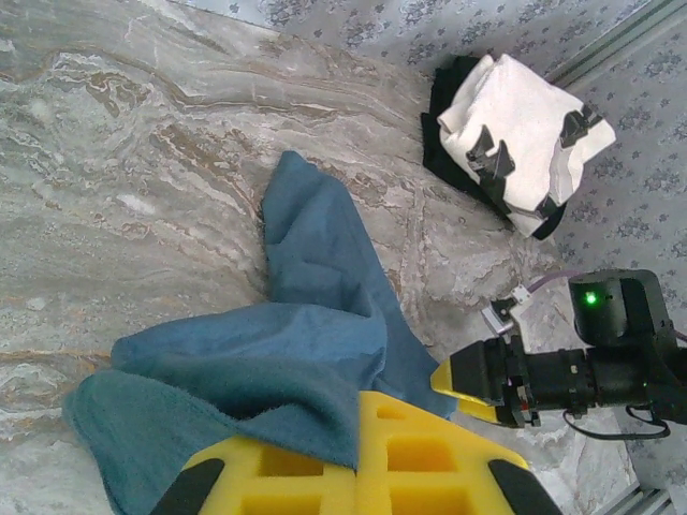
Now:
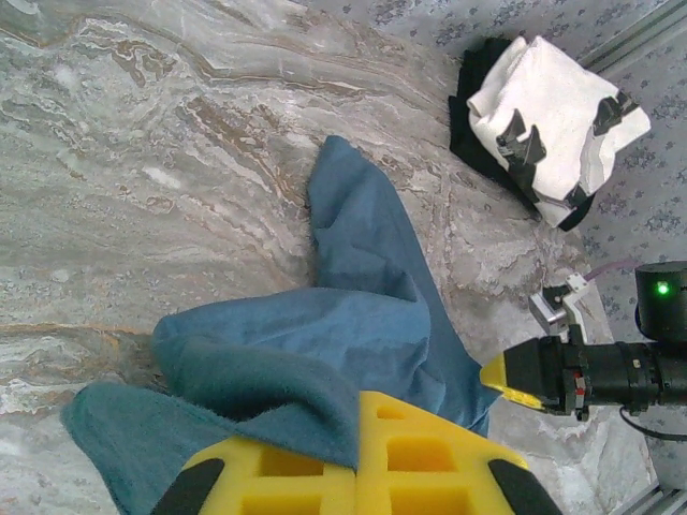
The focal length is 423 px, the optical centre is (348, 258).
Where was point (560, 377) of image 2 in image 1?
moved
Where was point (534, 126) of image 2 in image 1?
[502, 140]
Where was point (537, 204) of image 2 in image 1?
[509, 215]
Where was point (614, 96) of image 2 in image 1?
[579, 109]
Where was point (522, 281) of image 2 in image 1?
[497, 291]
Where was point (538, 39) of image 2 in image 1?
[504, 57]
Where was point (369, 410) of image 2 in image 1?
on the gripper
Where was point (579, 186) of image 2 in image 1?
[549, 196]
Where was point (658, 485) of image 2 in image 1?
[638, 486]
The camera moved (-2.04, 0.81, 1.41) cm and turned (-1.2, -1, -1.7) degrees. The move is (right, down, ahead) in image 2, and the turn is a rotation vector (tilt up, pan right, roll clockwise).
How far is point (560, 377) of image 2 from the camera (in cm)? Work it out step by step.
Same point in image 1: it moved, so can't triangulate
Estimated depth ≈ 38.7 cm
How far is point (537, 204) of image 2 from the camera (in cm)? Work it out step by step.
Same point in image 1: (509, 215)
Lens distortion: small
Corrected for the turn = (509, 215) rotated by (1.2, 1, 1.7) degrees = (519, 211)
Parallax in x = 519 - 537 = -18 px
Pixels from centre = 519 - 348 = 171 px
Depth = (focal length · move right - pixels from centre · move ahead) / parallax = (423 · (-2.04) - 171 · 1.41) / (-18) = (-862.92 - 241.11) / (-18) = -1104.03 / (-18) = 61.3 cm
